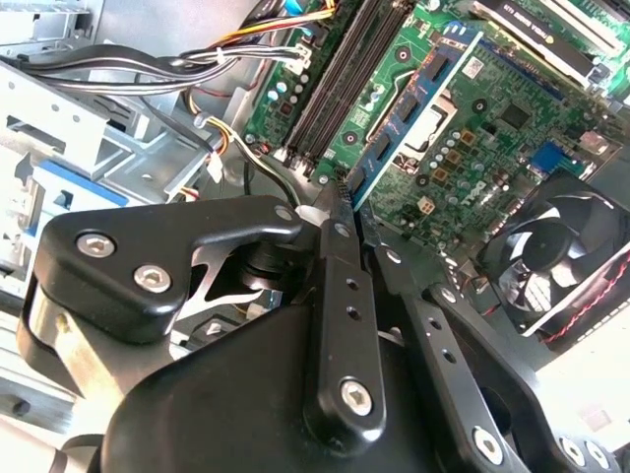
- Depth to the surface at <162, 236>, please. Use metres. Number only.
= 0.086
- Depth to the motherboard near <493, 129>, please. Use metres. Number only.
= 0.312
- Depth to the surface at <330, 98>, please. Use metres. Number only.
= 0.306
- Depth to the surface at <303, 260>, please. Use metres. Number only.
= 0.118
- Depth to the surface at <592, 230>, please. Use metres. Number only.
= 0.237
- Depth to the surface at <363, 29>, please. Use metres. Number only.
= 0.281
